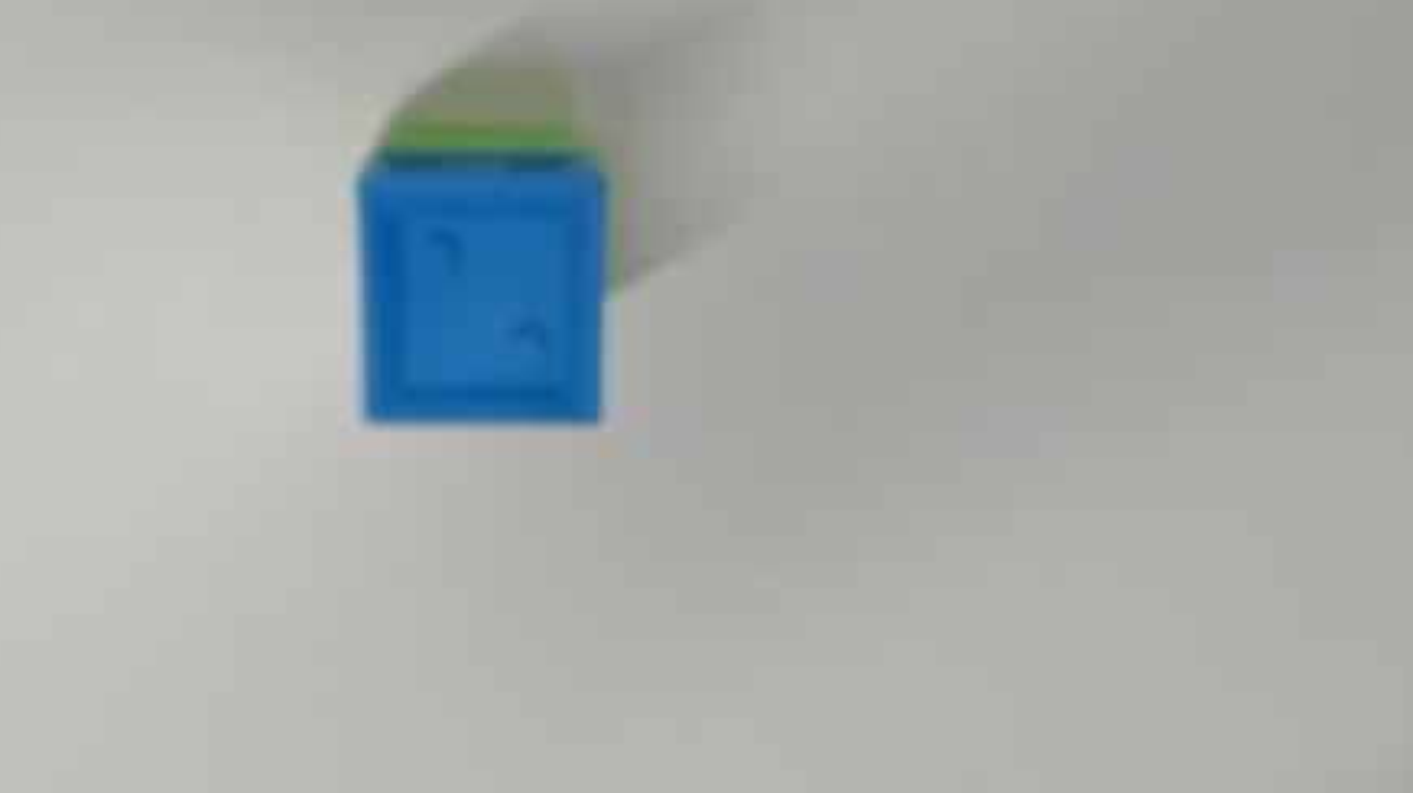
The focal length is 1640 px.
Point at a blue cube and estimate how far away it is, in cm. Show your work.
Position in the image: (482, 242)
Edge pixels: (365, 287), (602, 287)
Size in pixels = 602 - 365 = 237 px
Real size: about 5.1 cm
Distance from the camera = focal length * real size / size in pixels = 1640 * 5.1 / 237 = 35.3 cm
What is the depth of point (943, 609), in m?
0.490
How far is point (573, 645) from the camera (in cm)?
49.4
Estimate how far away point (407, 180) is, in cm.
35.1
